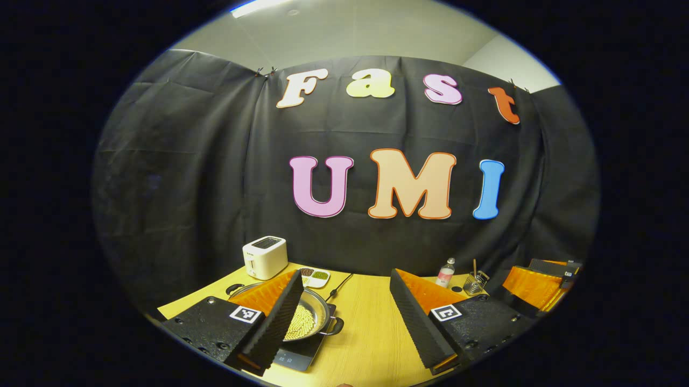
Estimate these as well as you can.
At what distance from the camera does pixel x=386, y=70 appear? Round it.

~61 centimeters

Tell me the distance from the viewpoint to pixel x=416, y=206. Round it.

~63 centimeters

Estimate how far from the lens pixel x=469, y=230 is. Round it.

~58 centimeters

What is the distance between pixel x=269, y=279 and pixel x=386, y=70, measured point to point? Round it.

~123 centimeters

